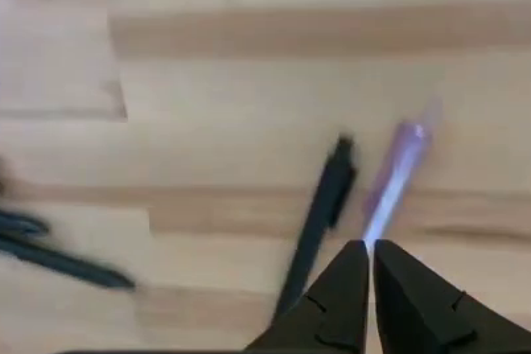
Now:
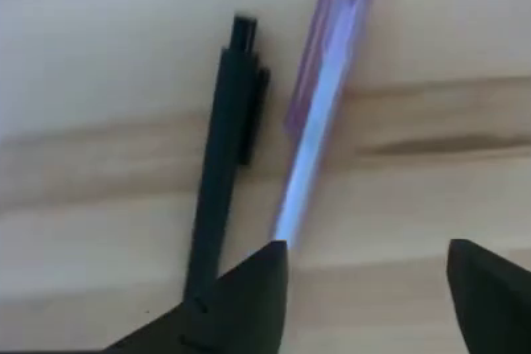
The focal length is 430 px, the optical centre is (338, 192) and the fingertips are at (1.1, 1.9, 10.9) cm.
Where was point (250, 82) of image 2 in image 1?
[343, 175]
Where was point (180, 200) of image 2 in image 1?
[283, 242]
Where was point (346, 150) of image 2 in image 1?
[403, 226]
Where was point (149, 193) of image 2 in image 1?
[264, 235]
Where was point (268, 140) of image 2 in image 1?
[348, 215]
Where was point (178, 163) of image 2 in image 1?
[286, 219]
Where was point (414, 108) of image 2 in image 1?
[455, 206]
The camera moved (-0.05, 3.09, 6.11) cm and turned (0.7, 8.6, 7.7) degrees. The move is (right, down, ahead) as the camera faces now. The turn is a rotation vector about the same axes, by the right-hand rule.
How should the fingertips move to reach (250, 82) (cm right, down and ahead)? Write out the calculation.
Same point in image 1: (343, 175)
Lens distortion: small
Corrected for the turn = (343, 175) rotated by (-0.7, -8.6, -7.7) degrees = (276, 184)
Shift in y = 184 - 82 = 102 px
Pixels from centre = 184 - 192 = -8 px
Depth = (focal length × move down - pixels from centre × move ahead) / shift = (430 × 3.09 - (-8) × 6.11) / 102 = (1328.7 - (-48.88)) / 102 = 1377.58 / 102 = 13.5 cm
Right of the camera = (x - centre x) × depth / focal length = (250 - 338) × 13.5 / 430 = -2.8 cm
Down from the camera = (y - centre y) × depth / focal length = (82 - 192) × 13.5 / 430 = -3.5 cm
From the fingertips = (right, down, depth) - fingertips = (-2.8, -3.5, 13.5) - (1.1, 1.9, 10.9) = (-3.9, -5.4, 2.6) cm
Is that point where the fingertips would close? no
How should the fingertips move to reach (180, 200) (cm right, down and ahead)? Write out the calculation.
Same point in image 1: (283, 242)
Lens distortion: small
Corrected for the turn = (283, 242) rotated by (-0.7, -8.6, -7.7) degrees = (224, 260)
Shift in y = 260 - 200 = 60 px
Pixels from centre = 260 - 192 = 68 px
Depth = (focal length × move down - pixels from centre × move ahead) / shift = (430 × 3.09 - 68 × 6.11) / 60 = (1328.7 - 415.48) / 60 = 913.22 / 60 = 15.2 cm
Right of the camera = (x - centre x) × depth / focal length = (180 - 338) × 15.2 / 430 = -5.6 cm
Down from the camera = (y - centre y) × depth / focal length = (200 - 192) × 15.2 / 430 = 0.3 cm
From the fingertips = (right, down, depth) - fingertips = (-5.6, 0.3, 15.2) - (1.1, 1.9, 10.9) = (-6.7, -1.6, 4.3) cm
Is that point where the fingertips would close? no
